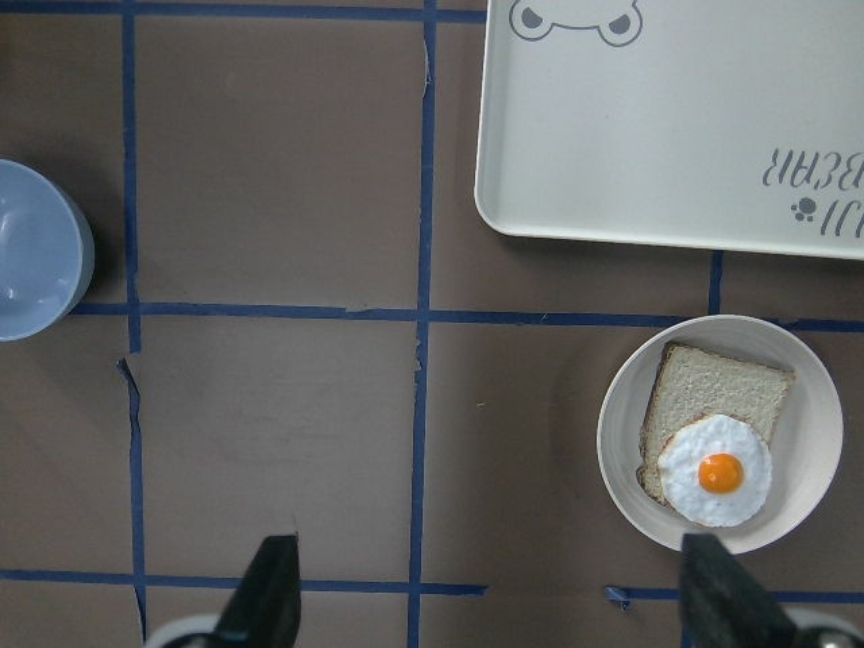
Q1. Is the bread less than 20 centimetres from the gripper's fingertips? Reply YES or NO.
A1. NO.

